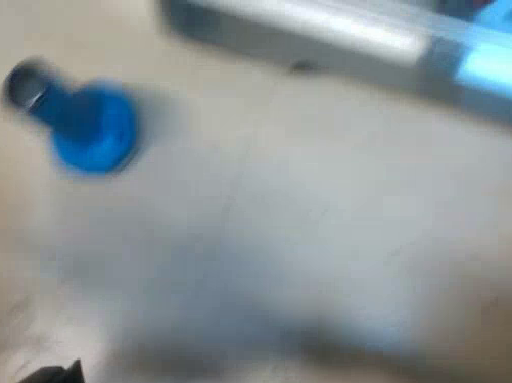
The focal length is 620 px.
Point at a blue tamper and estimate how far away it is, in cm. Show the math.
Position in the image: (86, 123)
Endpoints: (5, 99), (138, 142)
Span in pixels = √((138 - 5)² + (142 - 99)²) = 140 px
Real span ≈ 7.2 cm
Depth = focal length · real span / span in pixels = 620 · 7.2 / 140 = 31.9 cm
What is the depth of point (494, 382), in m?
0.297
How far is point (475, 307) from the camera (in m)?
0.302
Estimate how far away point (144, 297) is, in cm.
33.6
